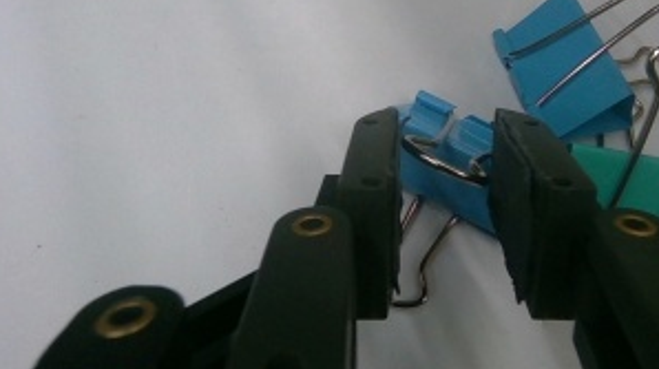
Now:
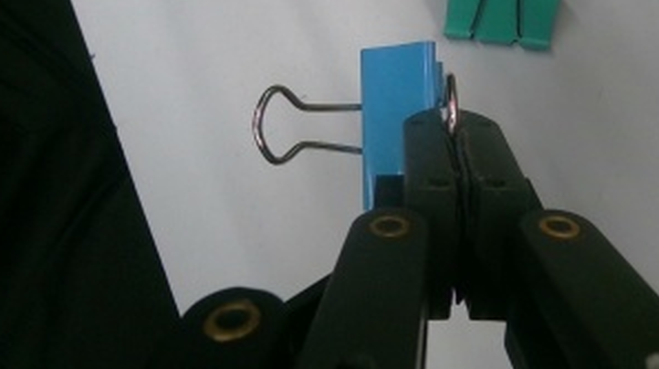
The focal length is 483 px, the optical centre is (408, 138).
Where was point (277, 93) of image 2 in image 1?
hidden
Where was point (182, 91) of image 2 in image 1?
hidden
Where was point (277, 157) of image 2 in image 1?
out of view
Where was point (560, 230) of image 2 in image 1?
on the gripper
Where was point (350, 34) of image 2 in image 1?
hidden
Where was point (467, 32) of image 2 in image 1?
hidden
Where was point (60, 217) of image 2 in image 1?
out of view
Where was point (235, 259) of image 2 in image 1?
out of view
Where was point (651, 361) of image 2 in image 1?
on the gripper
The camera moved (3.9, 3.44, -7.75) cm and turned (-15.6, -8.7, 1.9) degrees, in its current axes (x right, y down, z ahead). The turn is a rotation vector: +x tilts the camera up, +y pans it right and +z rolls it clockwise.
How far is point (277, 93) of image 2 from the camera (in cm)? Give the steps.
In image 1: hidden, so can't triangulate
Depth by eye ≈ 19.8 cm
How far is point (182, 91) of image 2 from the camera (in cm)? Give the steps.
In image 1: hidden, so can't triangulate
Depth by eye ≈ 20.2 cm
